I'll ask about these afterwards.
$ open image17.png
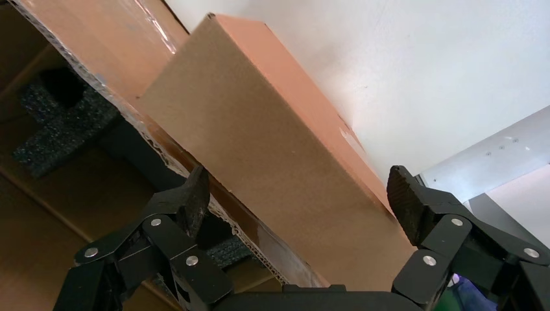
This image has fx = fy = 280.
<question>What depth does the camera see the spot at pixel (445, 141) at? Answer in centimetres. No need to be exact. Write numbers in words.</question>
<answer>Forty-one centimetres.</answer>
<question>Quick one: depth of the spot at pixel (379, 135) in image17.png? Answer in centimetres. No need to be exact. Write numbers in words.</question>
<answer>Forty-one centimetres.</answer>
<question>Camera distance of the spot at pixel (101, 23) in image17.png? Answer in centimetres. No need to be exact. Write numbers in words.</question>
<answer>Nineteen centimetres.</answer>
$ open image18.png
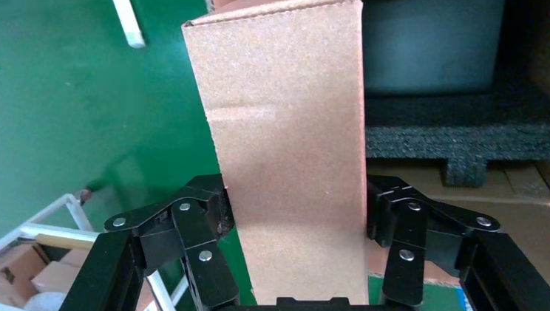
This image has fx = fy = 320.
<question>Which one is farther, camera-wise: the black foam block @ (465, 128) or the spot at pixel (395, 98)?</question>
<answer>The spot at pixel (395, 98).</answer>
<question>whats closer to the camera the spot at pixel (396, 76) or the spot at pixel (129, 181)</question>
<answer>The spot at pixel (396, 76).</answer>
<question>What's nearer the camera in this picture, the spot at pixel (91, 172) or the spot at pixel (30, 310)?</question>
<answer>The spot at pixel (30, 310).</answer>
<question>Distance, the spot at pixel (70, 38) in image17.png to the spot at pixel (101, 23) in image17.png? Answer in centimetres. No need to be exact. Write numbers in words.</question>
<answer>Four centimetres.</answer>
